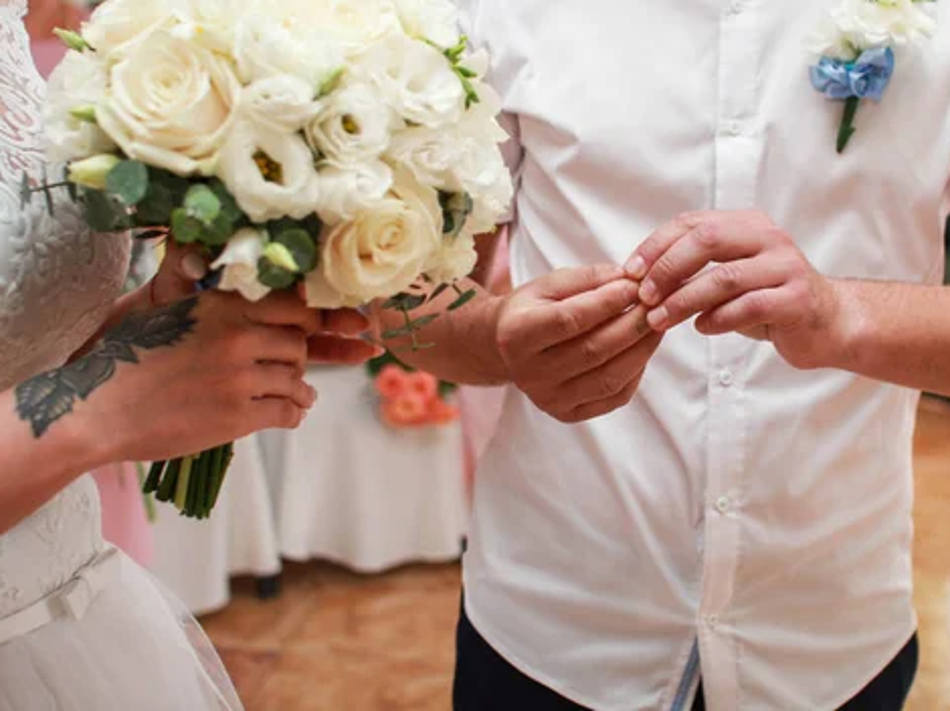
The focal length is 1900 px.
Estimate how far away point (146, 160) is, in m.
1.135
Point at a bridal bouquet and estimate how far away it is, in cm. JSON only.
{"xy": [283, 130], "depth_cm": 113.9}
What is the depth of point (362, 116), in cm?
115.2
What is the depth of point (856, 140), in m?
1.451
